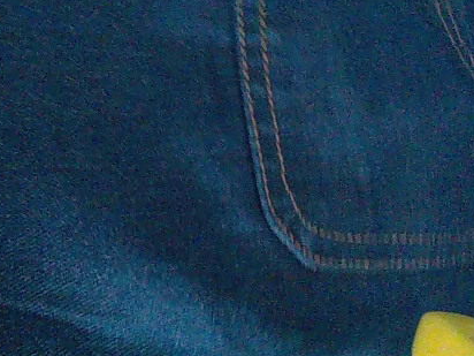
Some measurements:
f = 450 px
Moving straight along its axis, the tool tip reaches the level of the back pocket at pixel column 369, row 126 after 0.099 meters.
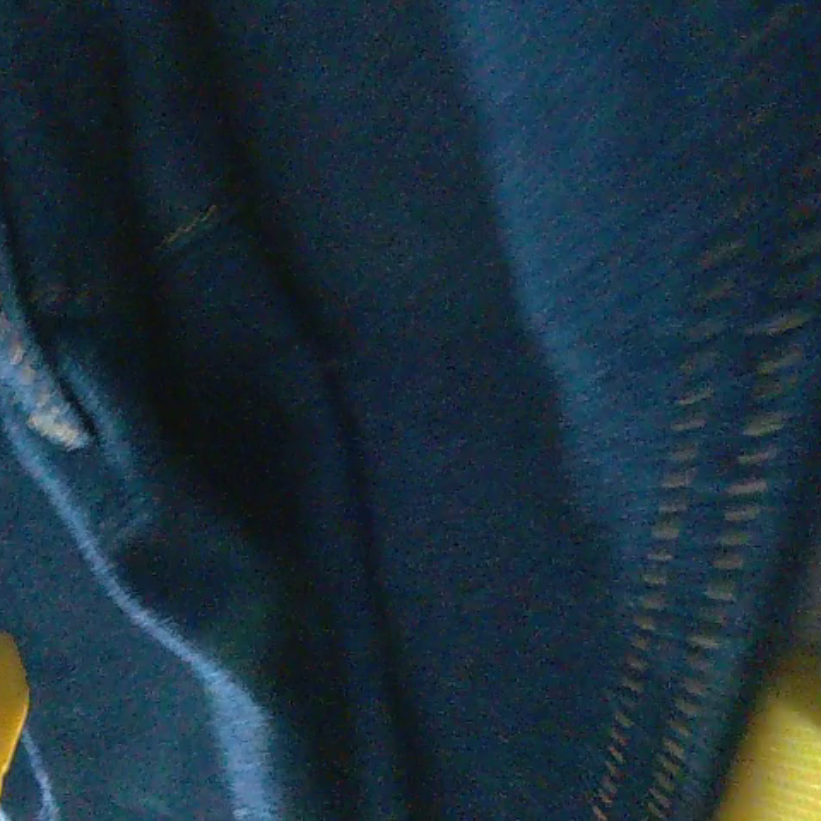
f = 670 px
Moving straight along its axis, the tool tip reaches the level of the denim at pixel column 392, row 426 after 0.023 meters.
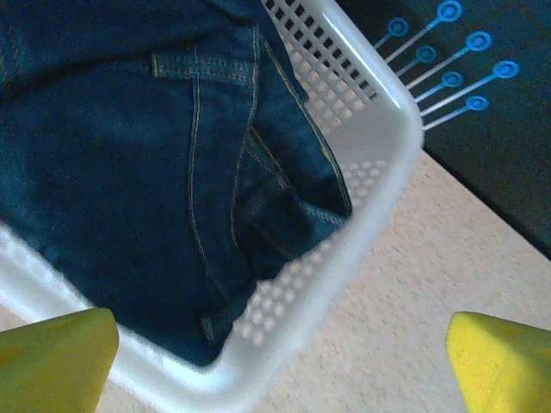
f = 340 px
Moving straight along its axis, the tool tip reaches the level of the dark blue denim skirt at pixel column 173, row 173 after 0.111 meters.
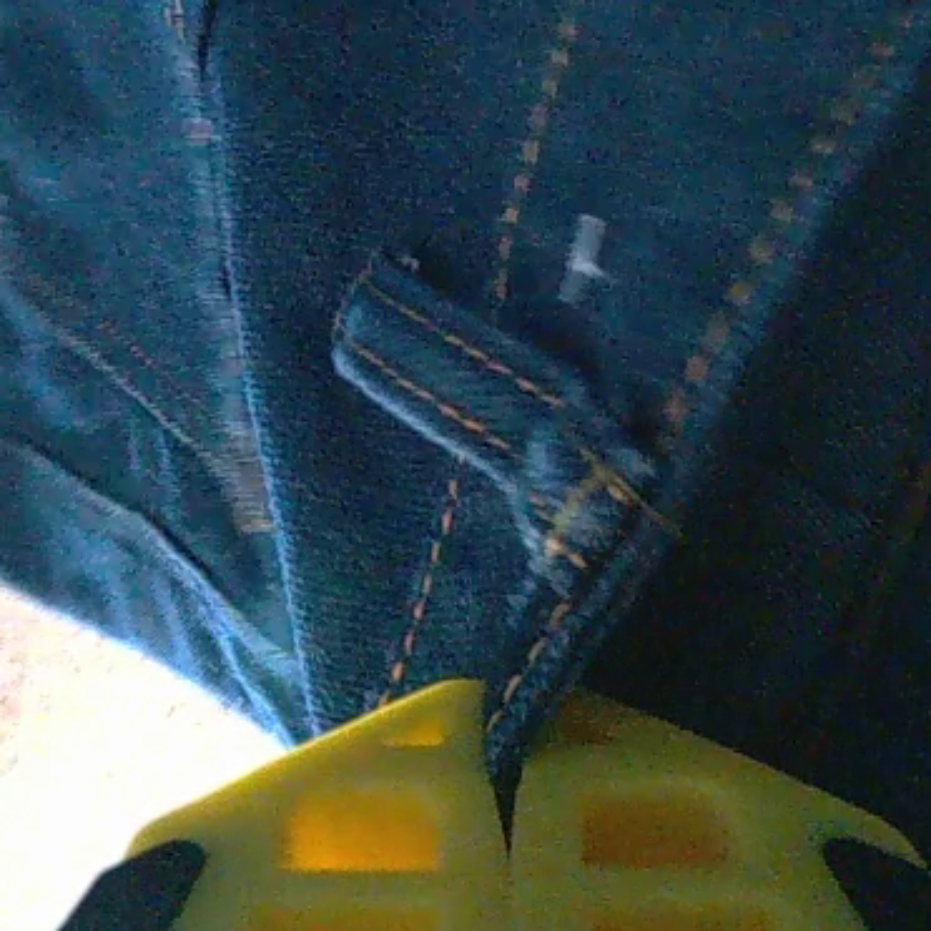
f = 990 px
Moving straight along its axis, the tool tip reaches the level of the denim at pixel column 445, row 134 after 0.066 meters.
